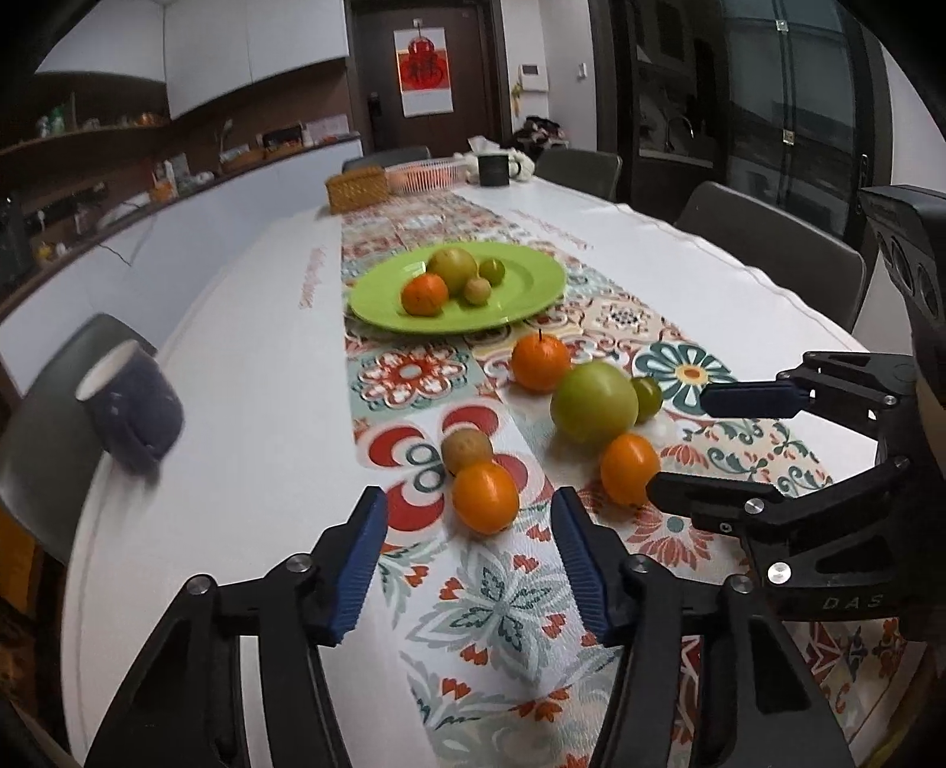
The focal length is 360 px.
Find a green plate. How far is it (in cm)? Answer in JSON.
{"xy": [533, 283], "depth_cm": 34.7}
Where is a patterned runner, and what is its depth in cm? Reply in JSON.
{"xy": [510, 681], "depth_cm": 11.7}
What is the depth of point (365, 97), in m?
1.57
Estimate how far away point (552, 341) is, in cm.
23.2
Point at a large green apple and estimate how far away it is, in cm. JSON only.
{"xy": [596, 401], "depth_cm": 17.7}
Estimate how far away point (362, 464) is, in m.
0.21
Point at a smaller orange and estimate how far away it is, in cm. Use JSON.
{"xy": [628, 462], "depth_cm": 16.3}
